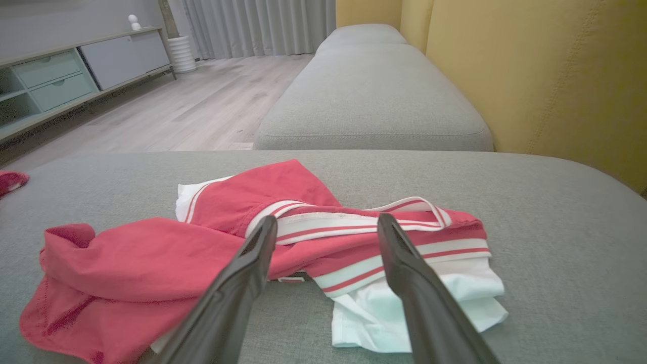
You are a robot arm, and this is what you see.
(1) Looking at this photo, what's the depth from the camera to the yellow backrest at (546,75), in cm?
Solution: 42.1 cm
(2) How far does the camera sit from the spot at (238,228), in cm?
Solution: 20.3 cm
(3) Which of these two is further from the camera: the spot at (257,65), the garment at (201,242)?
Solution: the spot at (257,65)
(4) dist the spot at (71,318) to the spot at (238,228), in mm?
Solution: 159 mm
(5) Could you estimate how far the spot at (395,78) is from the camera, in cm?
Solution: 72.9 cm
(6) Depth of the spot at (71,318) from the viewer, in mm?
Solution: 196 mm
